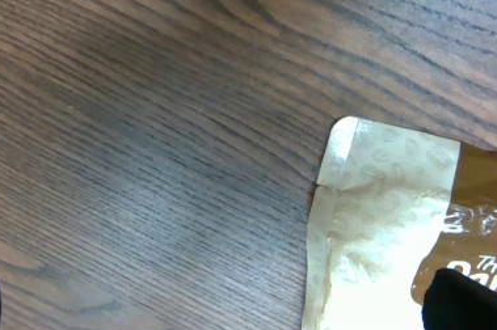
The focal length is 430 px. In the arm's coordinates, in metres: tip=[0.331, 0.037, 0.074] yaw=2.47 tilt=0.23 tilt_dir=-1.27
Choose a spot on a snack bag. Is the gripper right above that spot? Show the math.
Snack bag: at (429, 204)
Where the gripper would land: (234, 164)
Error right in the picture ≈ 0.073 m
Error up in the picture ≈ -0.008 m
Picture right, in the arm's axes = (cos(yaw), sin(yaw)) = (cos(2.47), sin(2.47)) = (-0.783, 0.622)
Picture up, in the arm's axes = (-sin(yaw), cos(yaw)) = (-0.622, -0.783)
Move = error right * picture right + error up * picture up = 0.073 * (-0.783, 0.622) + (-0.008) * (-0.622, -0.783) = (-0.052, 0.052) m
Target = tip + move = (0.331, 0.037) + (-0.052, 0.052) = (0.279, 0.089) m
Distance to move = sqrt((-0.052)^2 + 0.052^2) = 0.074 m
Lined up (within 0.02 m)? 0.074 >= 0.02, so no
